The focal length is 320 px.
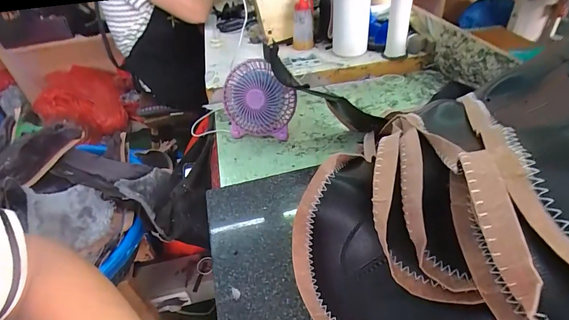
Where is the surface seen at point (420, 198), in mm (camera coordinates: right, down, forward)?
(95, 27, 228)

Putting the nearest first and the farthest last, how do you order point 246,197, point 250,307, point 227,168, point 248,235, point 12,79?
1. point 250,307
2. point 248,235
3. point 246,197
4. point 227,168
5. point 12,79

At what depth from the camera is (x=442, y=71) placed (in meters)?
0.75

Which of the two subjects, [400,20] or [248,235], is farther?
[400,20]

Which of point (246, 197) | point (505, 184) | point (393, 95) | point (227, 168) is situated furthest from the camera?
point (393, 95)

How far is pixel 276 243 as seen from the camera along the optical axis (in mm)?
378

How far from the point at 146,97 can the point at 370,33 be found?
703 mm

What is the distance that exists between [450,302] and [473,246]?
1.57 inches

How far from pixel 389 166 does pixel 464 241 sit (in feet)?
0.23

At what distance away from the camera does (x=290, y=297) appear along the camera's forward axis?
1.079 feet

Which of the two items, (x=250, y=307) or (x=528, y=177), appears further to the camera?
(x=250, y=307)

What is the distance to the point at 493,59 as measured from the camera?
2.023 ft

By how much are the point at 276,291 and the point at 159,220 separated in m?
0.36

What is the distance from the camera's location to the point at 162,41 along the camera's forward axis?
2.851 ft

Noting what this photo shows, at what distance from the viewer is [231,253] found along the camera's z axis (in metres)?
0.38

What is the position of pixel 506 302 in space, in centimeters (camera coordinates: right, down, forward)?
(13.1, 8.4, 19.2)

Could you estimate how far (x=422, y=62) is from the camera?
2.572 feet

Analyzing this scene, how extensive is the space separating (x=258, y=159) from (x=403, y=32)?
495mm

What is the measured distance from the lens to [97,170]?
69.1 cm

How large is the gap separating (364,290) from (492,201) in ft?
0.44

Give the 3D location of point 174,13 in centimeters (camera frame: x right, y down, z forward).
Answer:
(-27.4, -36.4, 80.8)

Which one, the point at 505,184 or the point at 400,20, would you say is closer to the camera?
the point at 505,184

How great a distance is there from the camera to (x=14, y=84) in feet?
4.66
